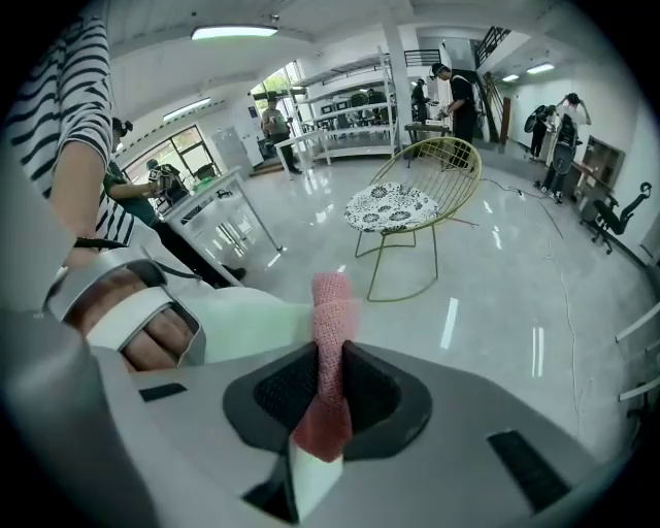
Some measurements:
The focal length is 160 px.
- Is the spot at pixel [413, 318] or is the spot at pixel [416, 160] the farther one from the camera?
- the spot at pixel [416, 160]
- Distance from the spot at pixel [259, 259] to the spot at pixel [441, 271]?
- about 1.50 meters
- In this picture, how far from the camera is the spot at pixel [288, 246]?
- about 1.42 meters
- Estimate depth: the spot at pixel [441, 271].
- about 0.88 meters
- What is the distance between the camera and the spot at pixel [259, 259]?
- about 1.41 meters
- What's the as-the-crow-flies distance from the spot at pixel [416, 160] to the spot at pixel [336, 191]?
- about 1.62 meters
